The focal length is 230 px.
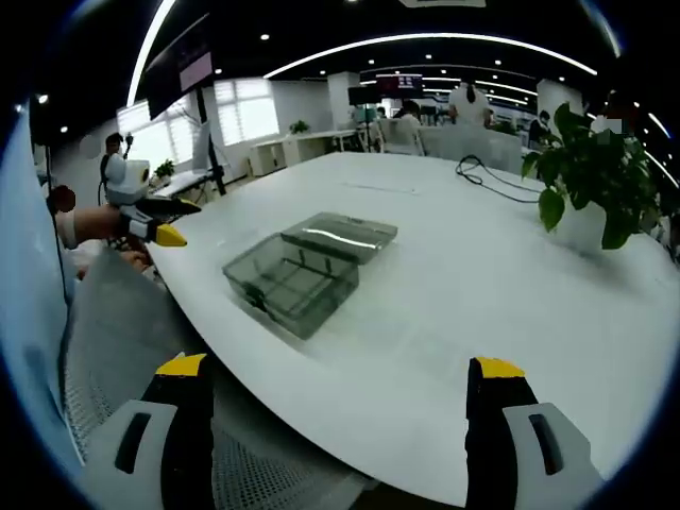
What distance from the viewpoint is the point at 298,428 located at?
0.153 m

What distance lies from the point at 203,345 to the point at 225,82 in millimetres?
5684

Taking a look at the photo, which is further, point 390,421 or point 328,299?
point 328,299

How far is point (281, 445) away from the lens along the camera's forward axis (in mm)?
148

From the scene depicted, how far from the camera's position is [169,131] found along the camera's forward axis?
294.2 centimetres

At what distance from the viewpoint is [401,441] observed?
135 mm

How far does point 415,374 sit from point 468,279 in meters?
0.165

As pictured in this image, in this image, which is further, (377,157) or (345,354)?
(377,157)

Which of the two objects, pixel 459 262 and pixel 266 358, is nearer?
pixel 266 358

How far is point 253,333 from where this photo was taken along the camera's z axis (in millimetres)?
249

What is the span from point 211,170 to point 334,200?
0.747 m

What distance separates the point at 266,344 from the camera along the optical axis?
0.234 meters

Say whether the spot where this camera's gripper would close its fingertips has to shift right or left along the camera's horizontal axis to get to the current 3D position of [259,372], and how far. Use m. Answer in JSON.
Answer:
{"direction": "left", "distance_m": 0.089}

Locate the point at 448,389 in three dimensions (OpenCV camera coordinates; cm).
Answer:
(10.0, 12.0, 16.6)

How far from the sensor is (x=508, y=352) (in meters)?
0.178

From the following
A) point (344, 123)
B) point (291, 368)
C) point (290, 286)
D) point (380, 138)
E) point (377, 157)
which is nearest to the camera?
point (291, 368)

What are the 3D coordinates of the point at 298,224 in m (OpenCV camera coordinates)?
(-0.077, -0.063, 0.395)

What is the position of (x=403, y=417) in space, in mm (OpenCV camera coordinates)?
(54, 136, 154)

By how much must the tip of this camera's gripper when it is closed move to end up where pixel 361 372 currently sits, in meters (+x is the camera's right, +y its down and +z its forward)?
(0.016, 0.047, 0.072)

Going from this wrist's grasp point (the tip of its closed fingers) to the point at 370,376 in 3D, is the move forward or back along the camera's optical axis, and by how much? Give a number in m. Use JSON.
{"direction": "forward", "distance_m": 0.068}

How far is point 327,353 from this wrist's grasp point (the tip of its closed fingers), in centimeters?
10.3

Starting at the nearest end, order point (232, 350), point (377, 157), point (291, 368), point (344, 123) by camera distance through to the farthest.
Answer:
1. point (291, 368)
2. point (232, 350)
3. point (377, 157)
4. point (344, 123)

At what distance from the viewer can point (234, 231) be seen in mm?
502

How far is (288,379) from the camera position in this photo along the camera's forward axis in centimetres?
19.7

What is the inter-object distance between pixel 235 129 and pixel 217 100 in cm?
87.5

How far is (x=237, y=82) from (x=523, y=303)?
592.2 centimetres

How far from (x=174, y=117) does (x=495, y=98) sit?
723.5cm
